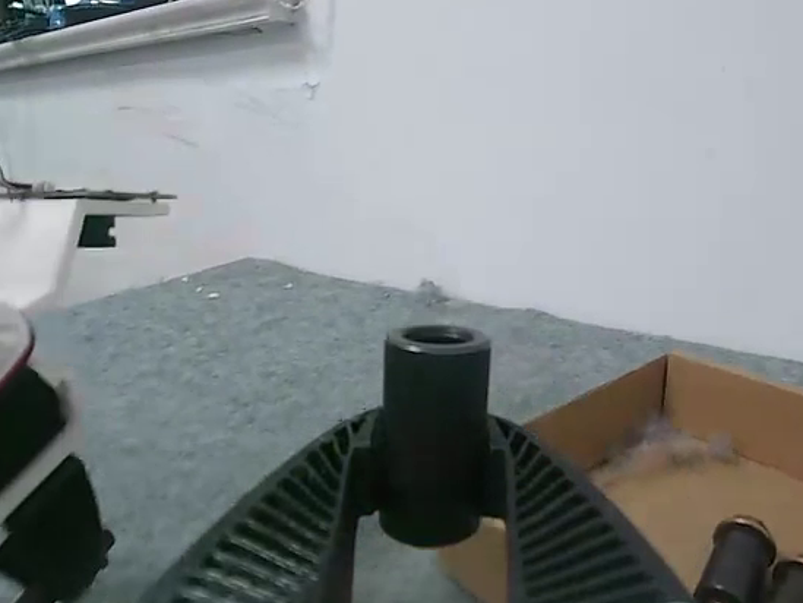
the black sleeve tip-to-tip length: 0.039 metres.
the black sleeve aperture needed: 0.019 metres.
